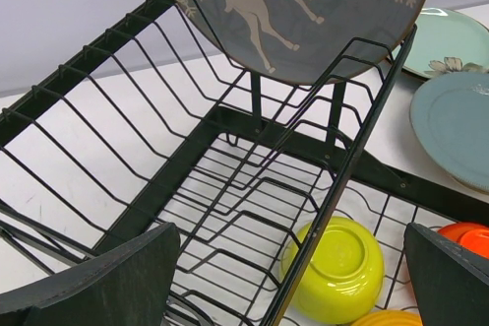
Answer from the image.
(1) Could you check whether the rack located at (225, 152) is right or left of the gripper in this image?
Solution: left
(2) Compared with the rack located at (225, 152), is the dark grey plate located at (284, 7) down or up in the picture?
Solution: up
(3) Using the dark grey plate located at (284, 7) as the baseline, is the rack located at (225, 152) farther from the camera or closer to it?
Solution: farther
